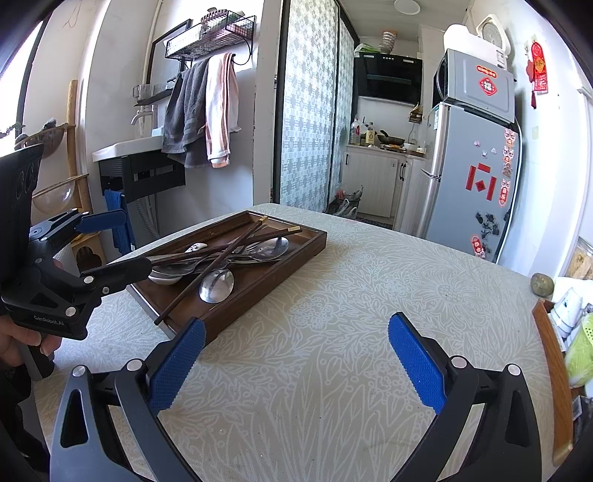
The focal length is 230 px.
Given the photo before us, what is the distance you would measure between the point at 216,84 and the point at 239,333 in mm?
723

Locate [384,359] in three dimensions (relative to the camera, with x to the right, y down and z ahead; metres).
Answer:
(0.083, 0.102, 0.184)

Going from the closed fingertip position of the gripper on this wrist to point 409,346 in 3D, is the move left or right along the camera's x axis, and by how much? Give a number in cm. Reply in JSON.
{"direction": "right", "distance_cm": 4.6}

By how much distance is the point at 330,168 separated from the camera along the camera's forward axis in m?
1.801

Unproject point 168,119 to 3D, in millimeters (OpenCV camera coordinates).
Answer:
(-486, -497, 663)

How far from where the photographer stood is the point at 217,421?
4.90 inches

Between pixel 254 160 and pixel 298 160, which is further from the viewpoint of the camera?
pixel 298 160

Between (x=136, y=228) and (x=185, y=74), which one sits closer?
(x=185, y=74)

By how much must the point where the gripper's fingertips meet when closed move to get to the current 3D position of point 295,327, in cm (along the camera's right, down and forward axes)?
(-0.2, 4.2, 9.2)

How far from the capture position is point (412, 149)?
175.4 centimetres

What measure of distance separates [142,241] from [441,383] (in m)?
1.340

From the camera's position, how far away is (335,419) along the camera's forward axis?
133 millimetres

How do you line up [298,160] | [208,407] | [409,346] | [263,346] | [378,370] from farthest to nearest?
1. [298,160]
2. [263,346]
3. [378,370]
4. [208,407]
5. [409,346]

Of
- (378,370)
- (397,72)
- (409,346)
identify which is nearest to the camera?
(409,346)

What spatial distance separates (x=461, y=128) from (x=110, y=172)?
4.806ft

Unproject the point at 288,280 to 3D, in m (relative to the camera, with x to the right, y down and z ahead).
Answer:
(-0.009, 0.040, 0.294)

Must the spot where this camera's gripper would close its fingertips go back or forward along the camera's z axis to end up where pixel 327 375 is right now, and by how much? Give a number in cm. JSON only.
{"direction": "forward", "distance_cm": 4.2}

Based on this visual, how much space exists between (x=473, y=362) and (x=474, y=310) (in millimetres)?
101

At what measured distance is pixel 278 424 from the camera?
129mm

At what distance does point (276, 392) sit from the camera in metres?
0.154

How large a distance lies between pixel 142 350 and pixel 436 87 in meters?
1.363

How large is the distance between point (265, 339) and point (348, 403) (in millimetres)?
98

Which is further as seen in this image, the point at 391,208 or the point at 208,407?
the point at 391,208

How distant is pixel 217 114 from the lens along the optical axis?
1.943 feet

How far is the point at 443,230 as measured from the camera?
0.791 metres

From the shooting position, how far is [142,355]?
0.163 meters

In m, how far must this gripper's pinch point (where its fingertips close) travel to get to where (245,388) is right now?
0.089
